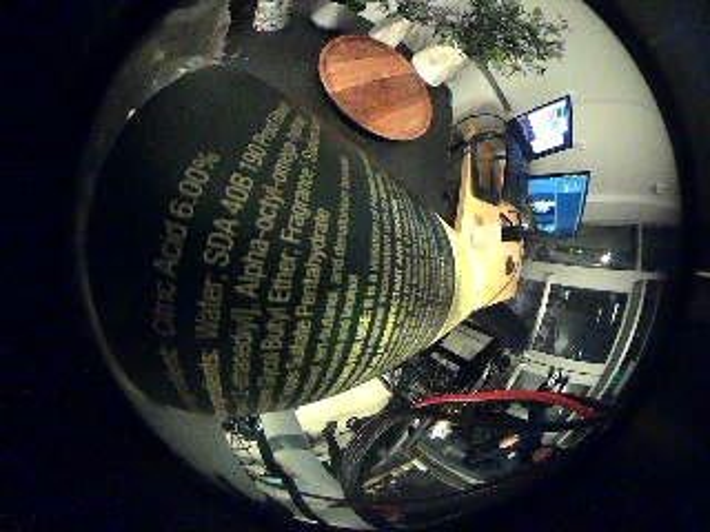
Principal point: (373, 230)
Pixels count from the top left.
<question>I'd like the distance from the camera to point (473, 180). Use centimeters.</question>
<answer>Depth: 54 cm.</answer>
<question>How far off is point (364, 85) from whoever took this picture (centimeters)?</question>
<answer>The depth is 24 cm.</answer>
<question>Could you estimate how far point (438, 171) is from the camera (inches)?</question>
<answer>16 in or so.</answer>
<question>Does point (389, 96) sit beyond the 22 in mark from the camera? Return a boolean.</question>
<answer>false</answer>
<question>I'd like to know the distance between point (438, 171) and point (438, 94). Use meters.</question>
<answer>Around 0.28 m.</answer>
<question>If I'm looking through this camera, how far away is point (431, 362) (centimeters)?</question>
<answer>Its depth is about 77 cm.</answer>
